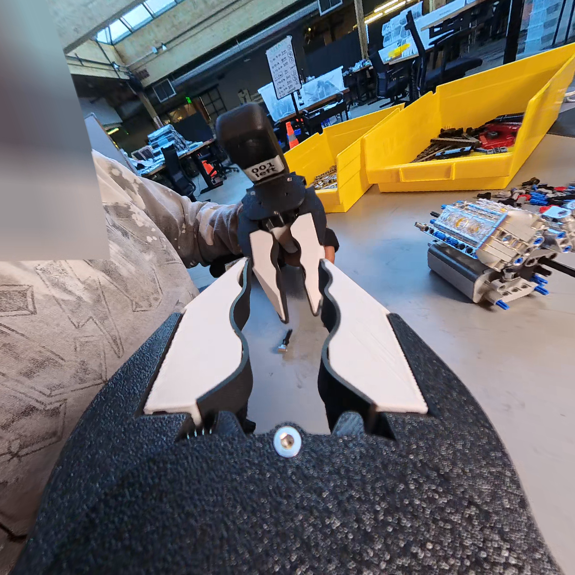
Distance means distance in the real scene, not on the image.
From point (509, 181) to point (18, 506) it is 23.2in.
From point (297, 538) to point (560, 191) it is 16.7in.
From point (513, 505) to point (76, 305) it is 11.4in.
From the viewpoint of this photo, point (76, 305) is 8.6in away.
Measured from the camera, the closer of point (18, 506) and point (167, 166) is point (18, 506).
From the viewpoint of this photo, point (560, 191) is 11.0in away.
Point (513, 505) is at a depth of 1.8in.
The z-distance from the camera to point (297, 538) is 1.6in.
